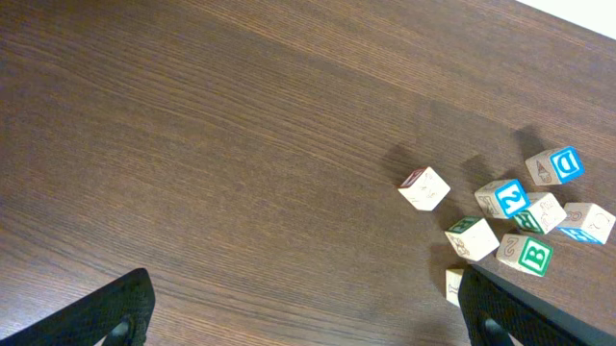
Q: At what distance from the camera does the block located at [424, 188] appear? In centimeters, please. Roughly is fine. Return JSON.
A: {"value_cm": 29}
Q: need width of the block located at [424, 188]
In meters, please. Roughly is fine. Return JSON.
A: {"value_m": 0.04}
